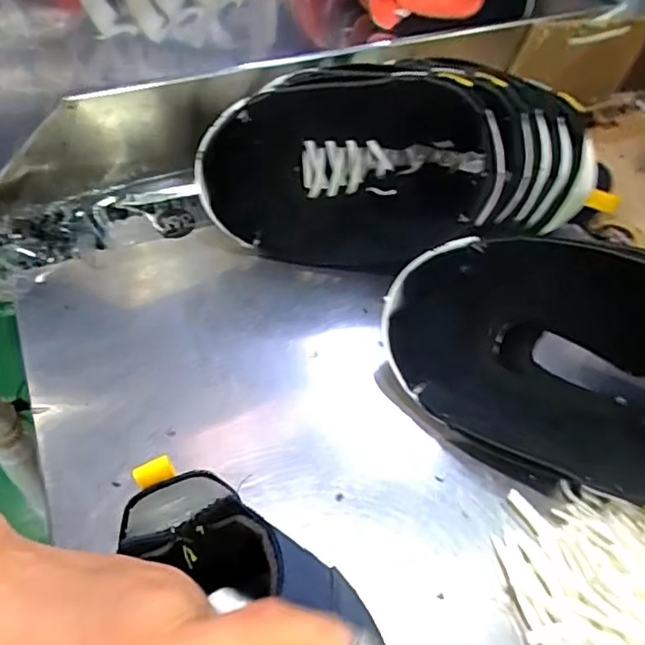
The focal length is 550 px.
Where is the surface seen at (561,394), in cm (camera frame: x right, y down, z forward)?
(16.6, 5.0, 38.4)

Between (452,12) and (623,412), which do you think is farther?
(452,12)

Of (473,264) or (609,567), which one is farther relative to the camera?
(473,264)

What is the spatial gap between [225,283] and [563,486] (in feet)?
0.960

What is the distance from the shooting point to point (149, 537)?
0.831 ft

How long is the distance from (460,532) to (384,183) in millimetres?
297

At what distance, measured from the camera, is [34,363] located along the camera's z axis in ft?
1.292

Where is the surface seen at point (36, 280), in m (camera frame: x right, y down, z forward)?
(-0.229, -0.033, 0.444)

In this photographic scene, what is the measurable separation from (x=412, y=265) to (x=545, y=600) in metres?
0.218

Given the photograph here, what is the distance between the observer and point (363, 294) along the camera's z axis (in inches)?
17.91

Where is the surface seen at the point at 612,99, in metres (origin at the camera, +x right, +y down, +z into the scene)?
(0.358, -0.274, 0.683)

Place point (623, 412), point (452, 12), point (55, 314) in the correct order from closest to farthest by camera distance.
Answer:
point (623, 412) < point (55, 314) < point (452, 12)

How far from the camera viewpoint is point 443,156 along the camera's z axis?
524 mm

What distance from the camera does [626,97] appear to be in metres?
0.683

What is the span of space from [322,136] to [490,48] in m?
0.250

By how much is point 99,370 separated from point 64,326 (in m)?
0.053

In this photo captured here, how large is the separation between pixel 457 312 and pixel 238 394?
0.166 metres

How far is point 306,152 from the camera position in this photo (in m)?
0.461

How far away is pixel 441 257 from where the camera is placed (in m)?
0.386

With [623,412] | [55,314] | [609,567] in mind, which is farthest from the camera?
[55,314]

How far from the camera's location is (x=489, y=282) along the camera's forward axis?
15.27 inches

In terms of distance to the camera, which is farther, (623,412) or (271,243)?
(271,243)

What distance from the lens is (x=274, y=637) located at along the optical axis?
0.189 metres
